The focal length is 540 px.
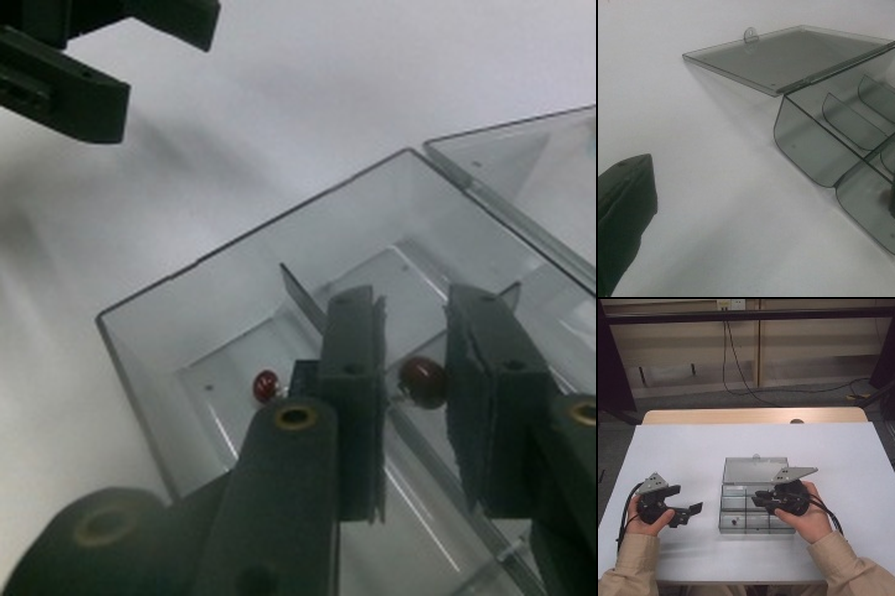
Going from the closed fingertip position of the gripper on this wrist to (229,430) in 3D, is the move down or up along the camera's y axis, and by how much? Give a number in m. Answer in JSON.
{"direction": "down", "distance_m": 0.037}

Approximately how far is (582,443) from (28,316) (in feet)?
0.783

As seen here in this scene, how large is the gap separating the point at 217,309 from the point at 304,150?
4.53 inches

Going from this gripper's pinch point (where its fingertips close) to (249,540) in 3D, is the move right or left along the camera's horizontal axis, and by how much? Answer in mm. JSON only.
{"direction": "left", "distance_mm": 27}

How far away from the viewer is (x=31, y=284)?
25.9 centimetres

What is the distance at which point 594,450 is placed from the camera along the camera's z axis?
0.058 metres

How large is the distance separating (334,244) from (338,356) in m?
0.130

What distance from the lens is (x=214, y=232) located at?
253mm

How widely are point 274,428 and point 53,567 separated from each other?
27 millimetres

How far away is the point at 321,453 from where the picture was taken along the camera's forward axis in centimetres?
6.4

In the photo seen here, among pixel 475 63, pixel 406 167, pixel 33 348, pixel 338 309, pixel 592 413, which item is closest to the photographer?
pixel 592 413

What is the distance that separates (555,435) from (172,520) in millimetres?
47

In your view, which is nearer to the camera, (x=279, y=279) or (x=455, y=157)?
(x=279, y=279)

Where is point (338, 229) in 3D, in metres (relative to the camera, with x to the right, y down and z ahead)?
(0.016, -0.026, 0.202)

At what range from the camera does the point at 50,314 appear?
245 millimetres

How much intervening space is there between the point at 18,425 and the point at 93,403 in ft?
0.094

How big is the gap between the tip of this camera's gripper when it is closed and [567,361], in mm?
88

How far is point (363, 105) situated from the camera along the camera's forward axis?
0.289 meters

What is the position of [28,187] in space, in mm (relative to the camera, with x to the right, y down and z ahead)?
(-143, -59, 307)

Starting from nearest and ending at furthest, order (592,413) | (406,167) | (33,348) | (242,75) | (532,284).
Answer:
(592,413) < (532,284) < (406,167) < (33,348) < (242,75)

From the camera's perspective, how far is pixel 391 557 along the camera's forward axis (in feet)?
0.498

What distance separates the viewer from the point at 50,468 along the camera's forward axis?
19.9 centimetres

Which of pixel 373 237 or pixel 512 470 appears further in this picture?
pixel 373 237

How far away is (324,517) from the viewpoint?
54mm

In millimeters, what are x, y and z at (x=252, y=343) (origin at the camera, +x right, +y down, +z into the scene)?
(-17, 18, 209)

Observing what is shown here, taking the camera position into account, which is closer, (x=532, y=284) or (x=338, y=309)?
(x=338, y=309)

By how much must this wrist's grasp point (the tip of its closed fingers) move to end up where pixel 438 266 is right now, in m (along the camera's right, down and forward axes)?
(0.034, -0.021, 0.101)
